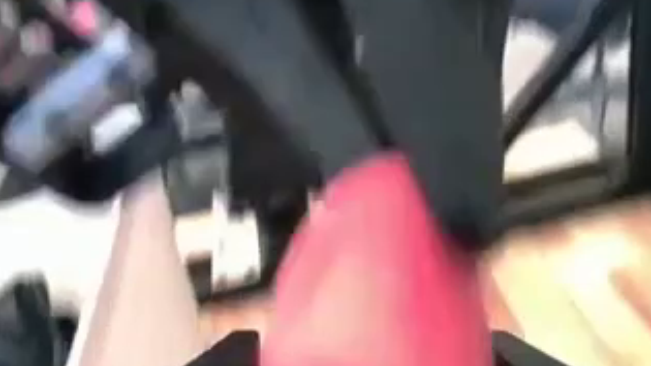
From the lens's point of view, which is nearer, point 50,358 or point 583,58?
point 50,358

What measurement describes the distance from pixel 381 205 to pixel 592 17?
560 mm

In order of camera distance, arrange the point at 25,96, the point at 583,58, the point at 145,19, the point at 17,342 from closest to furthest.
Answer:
the point at 145,19 < the point at 25,96 < the point at 17,342 < the point at 583,58

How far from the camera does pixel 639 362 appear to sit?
49.0 centimetres

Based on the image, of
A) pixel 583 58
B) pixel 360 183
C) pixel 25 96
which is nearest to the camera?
pixel 360 183

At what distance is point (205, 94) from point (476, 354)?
0.262ft

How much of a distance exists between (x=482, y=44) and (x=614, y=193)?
2.049ft

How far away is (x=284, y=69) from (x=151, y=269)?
346 mm

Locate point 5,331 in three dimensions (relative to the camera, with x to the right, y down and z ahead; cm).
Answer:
(-23.0, 10.7, 46.7)

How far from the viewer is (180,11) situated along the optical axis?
11.6cm

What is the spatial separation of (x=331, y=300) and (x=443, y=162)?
0.074ft

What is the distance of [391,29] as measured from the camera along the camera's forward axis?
9.4 cm

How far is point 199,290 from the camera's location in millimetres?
659

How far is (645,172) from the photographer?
0.648 metres

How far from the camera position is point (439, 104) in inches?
3.42

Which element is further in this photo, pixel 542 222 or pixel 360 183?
pixel 542 222

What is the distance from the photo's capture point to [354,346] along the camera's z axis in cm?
8.1

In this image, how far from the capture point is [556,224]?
25.99 inches

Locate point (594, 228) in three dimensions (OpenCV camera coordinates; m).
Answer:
(0.258, 0.044, 0.644)

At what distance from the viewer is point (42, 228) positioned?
1.867 ft

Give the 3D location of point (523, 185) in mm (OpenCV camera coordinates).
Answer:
(207, 3, 707)
